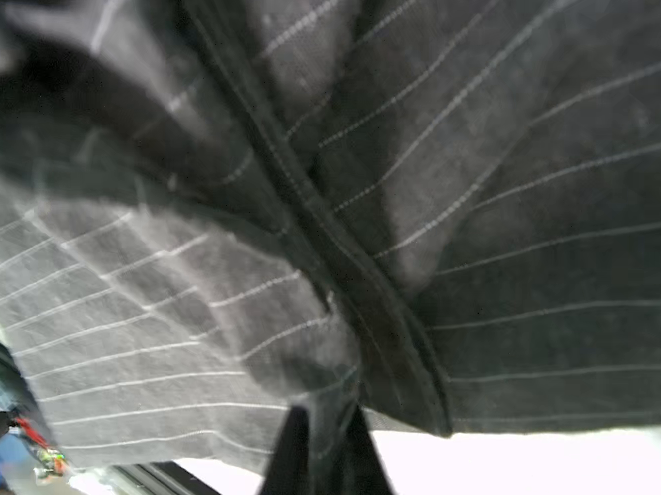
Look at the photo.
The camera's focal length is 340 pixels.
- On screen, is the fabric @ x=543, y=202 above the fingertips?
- yes
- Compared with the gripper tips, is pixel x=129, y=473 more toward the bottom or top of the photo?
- bottom
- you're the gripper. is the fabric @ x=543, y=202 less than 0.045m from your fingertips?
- no
